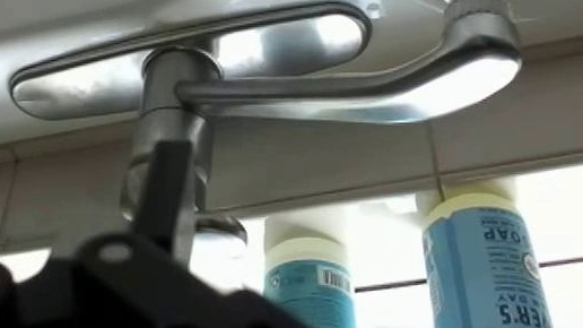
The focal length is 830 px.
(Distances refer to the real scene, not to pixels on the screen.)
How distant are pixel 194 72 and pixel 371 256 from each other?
179 mm

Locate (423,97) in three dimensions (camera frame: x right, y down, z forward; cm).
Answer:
(4.9, -2.5, 31.2)

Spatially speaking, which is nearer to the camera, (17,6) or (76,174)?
(17,6)

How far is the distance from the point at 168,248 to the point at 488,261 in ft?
1.270

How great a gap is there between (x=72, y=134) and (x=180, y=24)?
0.459 ft

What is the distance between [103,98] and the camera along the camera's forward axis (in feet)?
1.869

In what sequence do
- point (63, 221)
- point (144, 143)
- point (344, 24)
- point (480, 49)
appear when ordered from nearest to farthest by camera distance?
point (480, 49), point (144, 143), point (344, 24), point (63, 221)

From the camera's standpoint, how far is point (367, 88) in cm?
32.9

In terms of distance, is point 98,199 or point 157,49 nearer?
point 157,49

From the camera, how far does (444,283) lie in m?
0.498

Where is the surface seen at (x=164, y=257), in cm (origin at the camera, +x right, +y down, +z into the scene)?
(-1.8, 1.3, 11.6)

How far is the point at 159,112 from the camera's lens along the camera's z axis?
1.623 feet

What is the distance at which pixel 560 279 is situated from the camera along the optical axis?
60.2 centimetres

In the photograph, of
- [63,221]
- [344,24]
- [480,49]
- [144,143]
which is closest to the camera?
[480,49]

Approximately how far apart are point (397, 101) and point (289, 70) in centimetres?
23.9

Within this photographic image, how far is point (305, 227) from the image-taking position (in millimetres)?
556

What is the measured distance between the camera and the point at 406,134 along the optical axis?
55.0cm

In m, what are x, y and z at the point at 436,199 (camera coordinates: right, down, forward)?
(0.091, 0.021, 0.531)

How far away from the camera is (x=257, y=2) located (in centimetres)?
51.2

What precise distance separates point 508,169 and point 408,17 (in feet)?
0.369

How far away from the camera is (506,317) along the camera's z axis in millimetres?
468

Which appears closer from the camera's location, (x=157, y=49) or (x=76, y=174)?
(x=157, y=49)

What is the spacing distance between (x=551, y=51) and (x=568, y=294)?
181 millimetres
